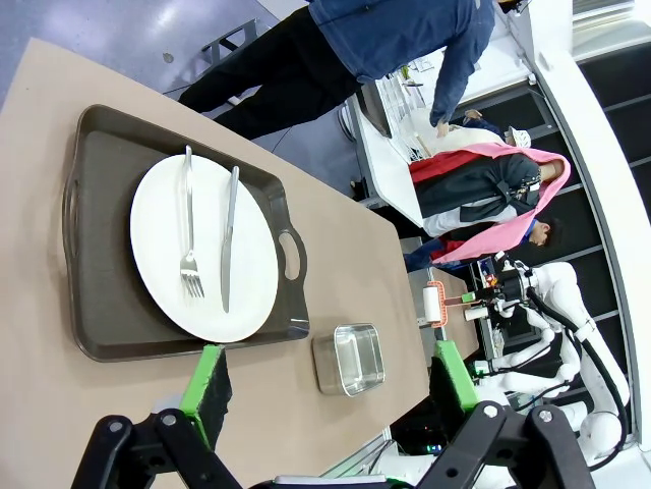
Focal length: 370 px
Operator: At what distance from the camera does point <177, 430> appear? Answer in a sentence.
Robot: From where the picture was taken, point <177, 430> is about 9 centimetres away.
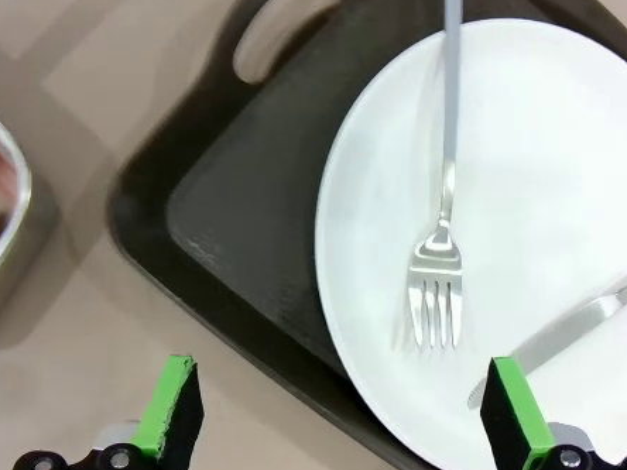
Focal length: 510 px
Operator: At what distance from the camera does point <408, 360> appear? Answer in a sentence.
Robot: From where the picture was taken, point <408, 360> is about 23 centimetres away.
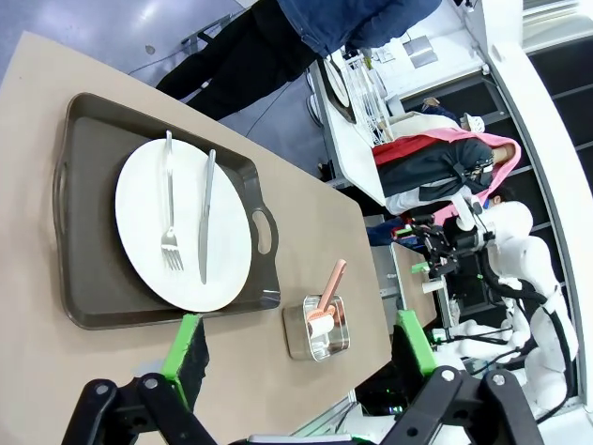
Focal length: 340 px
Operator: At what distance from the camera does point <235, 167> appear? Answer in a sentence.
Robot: From where the picture was taken, point <235, 167> is about 62 centimetres away.
